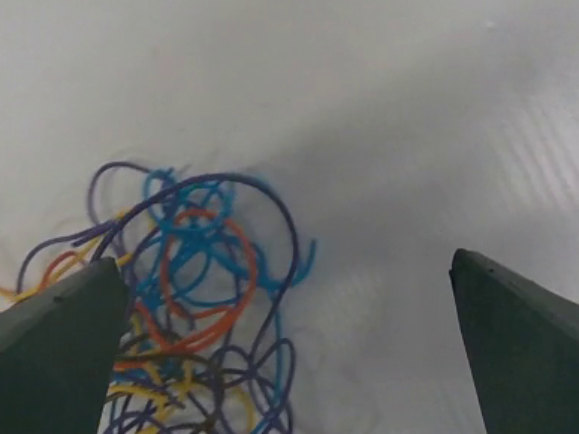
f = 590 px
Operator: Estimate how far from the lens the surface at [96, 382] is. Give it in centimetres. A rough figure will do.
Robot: Roughly 13 cm
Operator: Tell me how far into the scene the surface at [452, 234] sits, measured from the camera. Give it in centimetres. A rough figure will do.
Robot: Roughly 19 cm
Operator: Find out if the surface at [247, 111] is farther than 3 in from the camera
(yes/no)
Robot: Yes
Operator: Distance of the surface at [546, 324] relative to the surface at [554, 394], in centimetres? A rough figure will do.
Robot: Roughly 1 cm
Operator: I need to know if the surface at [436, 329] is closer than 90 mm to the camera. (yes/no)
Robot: No
